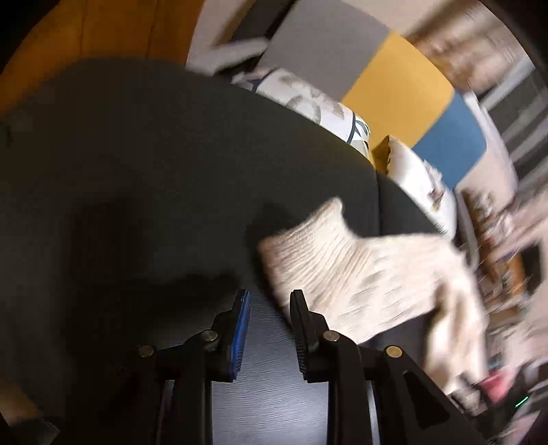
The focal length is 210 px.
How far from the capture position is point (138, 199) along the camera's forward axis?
17.5cm

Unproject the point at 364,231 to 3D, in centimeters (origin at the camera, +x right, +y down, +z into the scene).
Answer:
(13.0, -0.9, 26.6)

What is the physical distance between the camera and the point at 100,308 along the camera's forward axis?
125mm

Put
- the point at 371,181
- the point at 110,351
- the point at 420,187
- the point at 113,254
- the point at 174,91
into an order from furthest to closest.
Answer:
the point at 420,187 > the point at 371,181 > the point at 174,91 > the point at 113,254 > the point at 110,351

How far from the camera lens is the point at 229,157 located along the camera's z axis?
0.237m

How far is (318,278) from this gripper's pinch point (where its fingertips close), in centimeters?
7.5

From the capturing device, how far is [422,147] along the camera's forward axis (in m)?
0.715

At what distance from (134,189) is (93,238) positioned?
0.065 metres

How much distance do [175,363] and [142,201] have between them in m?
0.164

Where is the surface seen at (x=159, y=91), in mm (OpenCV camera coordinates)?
(-181, -242, 249)

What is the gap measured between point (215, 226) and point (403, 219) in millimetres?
332

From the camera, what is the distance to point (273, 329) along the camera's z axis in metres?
0.176

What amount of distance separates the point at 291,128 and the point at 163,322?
0.323m

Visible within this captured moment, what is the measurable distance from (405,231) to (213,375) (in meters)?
0.367

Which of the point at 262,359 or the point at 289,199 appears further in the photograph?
the point at 289,199

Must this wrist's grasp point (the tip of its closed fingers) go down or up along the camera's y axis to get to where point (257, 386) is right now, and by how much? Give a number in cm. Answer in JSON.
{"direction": "down", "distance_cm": 9.5}

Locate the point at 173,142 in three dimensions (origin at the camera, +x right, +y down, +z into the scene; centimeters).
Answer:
(-11.7, -11.7, 21.9)

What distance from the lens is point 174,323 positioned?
14.6 cm

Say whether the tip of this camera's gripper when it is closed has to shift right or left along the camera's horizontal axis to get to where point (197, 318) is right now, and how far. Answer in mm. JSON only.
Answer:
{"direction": "left", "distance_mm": 57}

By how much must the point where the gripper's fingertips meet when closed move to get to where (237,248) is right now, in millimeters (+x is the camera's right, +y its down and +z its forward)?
(-29, -26, 63)

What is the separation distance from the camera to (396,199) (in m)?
0.352

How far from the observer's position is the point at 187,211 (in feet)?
0.625

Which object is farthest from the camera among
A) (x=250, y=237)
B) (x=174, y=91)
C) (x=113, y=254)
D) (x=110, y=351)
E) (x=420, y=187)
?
(x=420, y=187)

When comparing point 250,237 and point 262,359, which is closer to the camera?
point 262,359

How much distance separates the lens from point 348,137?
1.902 ft

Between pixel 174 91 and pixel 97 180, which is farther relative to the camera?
pixel 174 91

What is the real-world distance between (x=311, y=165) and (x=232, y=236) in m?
0.165
